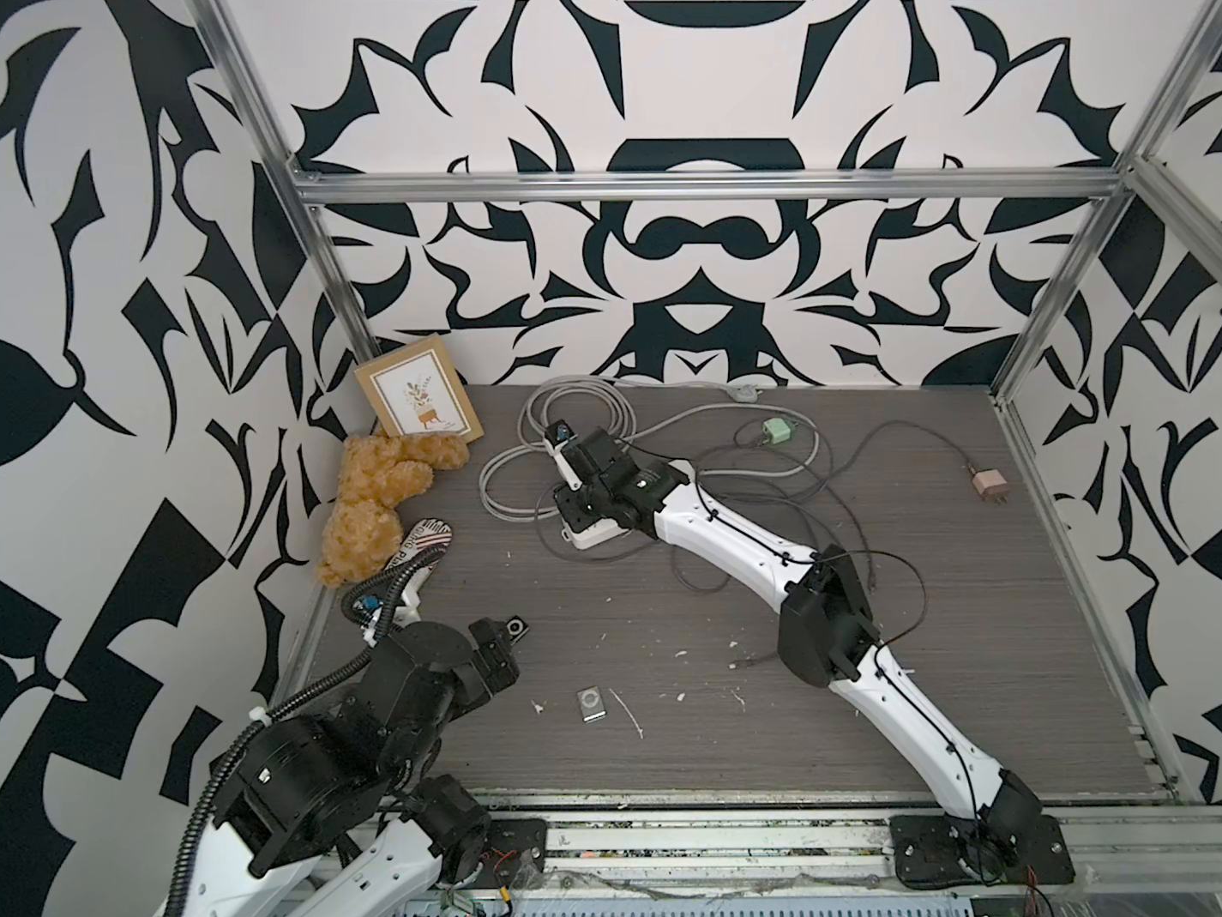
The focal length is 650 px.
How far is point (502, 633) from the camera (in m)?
0.66
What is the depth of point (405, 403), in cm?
106.2
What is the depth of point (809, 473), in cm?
110.5
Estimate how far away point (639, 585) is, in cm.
97.9
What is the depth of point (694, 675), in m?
0.90
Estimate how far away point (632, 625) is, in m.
0.94
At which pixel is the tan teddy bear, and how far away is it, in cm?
(364, 526), 93.6 cm
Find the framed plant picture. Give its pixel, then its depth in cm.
(415, 391), 106.7 cm
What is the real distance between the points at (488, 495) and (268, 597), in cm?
33.6
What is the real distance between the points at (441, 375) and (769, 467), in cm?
57.3
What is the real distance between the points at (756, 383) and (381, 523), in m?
0.69
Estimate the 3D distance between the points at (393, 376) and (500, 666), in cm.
60.6
